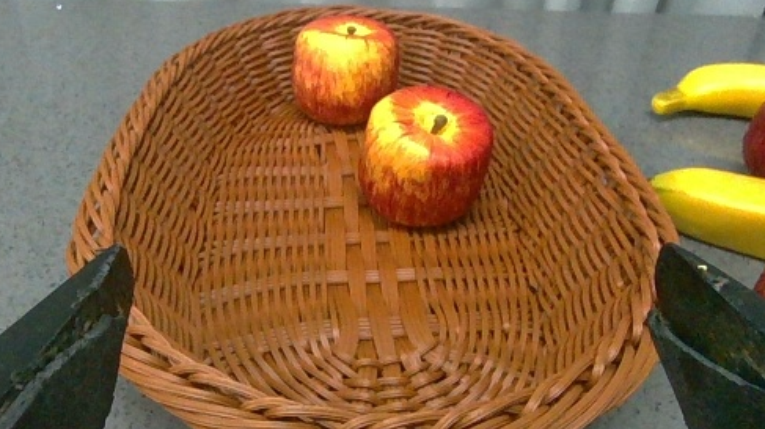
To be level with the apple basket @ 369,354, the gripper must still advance 10 centimeters.
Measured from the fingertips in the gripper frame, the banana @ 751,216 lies 21 centimeters to the right, 13 centimeters down and 18 centimeters forward.
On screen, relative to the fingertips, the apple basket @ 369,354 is lower.
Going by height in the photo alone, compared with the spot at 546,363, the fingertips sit higher.
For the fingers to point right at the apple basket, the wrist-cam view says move down.
